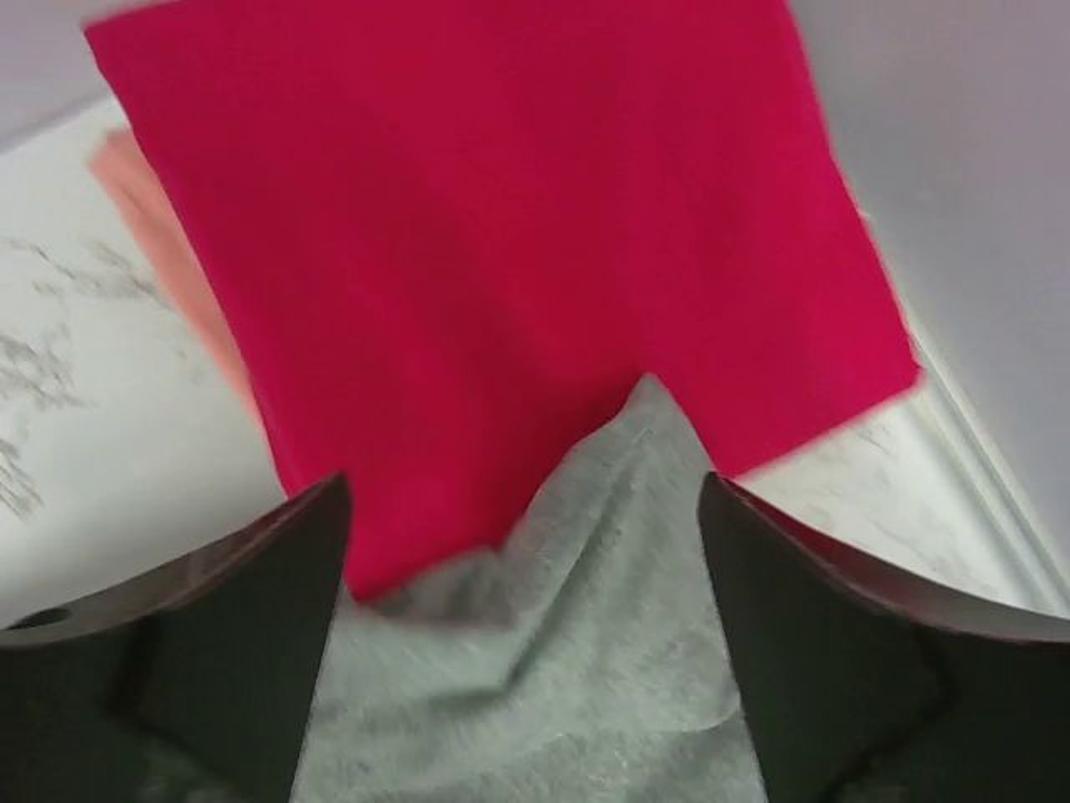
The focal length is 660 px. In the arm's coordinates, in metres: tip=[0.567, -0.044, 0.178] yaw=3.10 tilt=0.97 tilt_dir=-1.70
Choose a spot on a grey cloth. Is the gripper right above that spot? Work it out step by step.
Grey cloth: at (552, 668)
Going straight down, the gripper lands at: (497, 486)
Offset right in the picture ≈ 0.026 m
Offset up in the picture ≈ -0.074 m
Picture right, in the arm's axes = (cos(yaw), sin(yaw)) = (cos(3.10), sin(3.10)) = (-0.999, 0.042)
Picture up, in the arm's axes = (-sin(yaw), cos(yaw)) = (-0.042, -0.999)
Move = offset right * picture right + offset up * picture up = 0.026 * (-0.999, 0.042) + (-0.074) * (-0.042, -0.999) = (-0.023, 0.075) m
Goal = tip + move = (0.567, -0.044) + (-0.023, 0.075) = (0.544, 0.031) m
Distance to move = sqrt((-0.023)^2 + 0.075^2) = 0.078 m
Lined up (within 0.02 m)? 0.078 >= 0.02, so no
